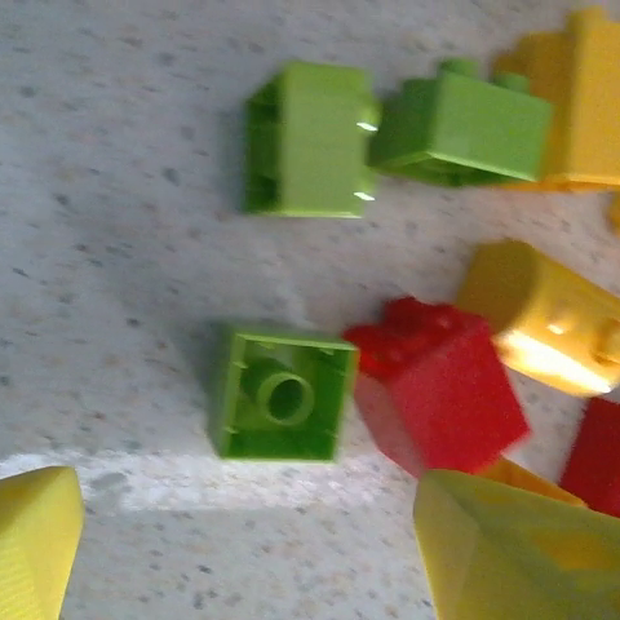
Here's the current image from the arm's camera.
- Suppose the upside-down green brick seen at (283, 394) and the red brick seen at (441, 388) swapped spots. In the image, which side of the red brick seen at (441, 388) would the upside-down green brick seen at (283, 394) then be on: left or right?
A) right
B) left
- A)
- To push the upside-down green brick seen at (283, 394) closer to the red brick seen at (441, 388), which way in the camera image should the gripper shove it, right or left?
A) right
B) left
- A)
